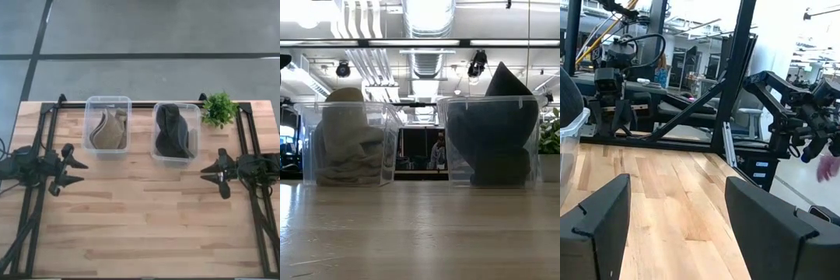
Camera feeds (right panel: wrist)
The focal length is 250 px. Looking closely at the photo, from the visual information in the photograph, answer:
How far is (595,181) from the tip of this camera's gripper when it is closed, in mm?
432

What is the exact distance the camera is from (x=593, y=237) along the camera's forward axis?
57mm

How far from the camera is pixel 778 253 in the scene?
73 millimetres

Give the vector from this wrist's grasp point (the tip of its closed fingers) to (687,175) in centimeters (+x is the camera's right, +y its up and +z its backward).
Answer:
(-2.5, -6.6, -50.5)

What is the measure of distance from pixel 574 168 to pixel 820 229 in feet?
1.487

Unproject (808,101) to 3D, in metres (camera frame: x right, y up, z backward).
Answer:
(0.308, 0.111, -0.788)

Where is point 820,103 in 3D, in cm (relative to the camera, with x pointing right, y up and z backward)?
(33.4, 10.4, -77.0)

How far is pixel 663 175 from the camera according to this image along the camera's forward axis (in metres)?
0.585

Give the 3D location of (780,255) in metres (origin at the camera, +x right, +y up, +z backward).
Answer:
(0.022, -0.032, -0.073)

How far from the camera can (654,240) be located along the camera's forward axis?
0.363 meters

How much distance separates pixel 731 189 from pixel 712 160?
649 millimetres

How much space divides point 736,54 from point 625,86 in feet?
1.140

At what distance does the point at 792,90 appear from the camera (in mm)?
809

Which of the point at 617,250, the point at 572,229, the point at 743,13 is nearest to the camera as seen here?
the point at 572,229

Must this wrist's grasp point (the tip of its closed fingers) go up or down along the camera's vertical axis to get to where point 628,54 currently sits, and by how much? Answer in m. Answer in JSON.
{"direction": "up", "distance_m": 0.212}

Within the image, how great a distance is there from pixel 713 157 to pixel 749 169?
169mm

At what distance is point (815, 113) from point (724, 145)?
0.876 ft

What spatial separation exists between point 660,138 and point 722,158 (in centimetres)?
20.1

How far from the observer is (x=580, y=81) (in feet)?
1.992

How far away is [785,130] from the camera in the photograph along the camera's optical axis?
82.2 centimetres

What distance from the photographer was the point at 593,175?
50.8cm

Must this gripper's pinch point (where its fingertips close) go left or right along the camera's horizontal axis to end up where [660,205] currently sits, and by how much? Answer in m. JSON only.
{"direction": "left", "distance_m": 0.065}

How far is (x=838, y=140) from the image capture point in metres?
0.741

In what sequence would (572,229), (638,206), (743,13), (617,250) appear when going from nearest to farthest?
(572,229) < (617,250) < (638,206) < (743,13)

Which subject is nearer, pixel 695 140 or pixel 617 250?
pixel 617 250

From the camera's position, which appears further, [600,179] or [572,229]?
[600,179]

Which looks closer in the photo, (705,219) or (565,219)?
(565,219)
